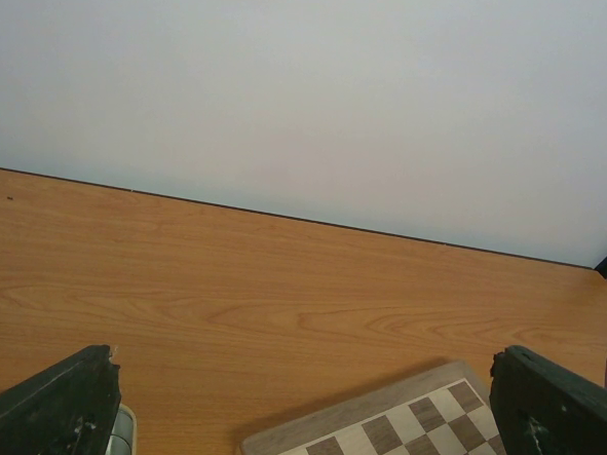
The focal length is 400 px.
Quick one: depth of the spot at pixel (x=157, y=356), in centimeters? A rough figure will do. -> 38 cm
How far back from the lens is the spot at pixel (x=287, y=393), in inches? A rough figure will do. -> 16 in
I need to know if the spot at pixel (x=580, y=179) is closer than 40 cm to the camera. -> No
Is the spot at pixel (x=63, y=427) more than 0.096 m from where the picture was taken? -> No
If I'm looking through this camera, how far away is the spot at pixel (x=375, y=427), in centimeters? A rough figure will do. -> 37 cm
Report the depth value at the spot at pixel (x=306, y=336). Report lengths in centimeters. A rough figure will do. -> 46 cm
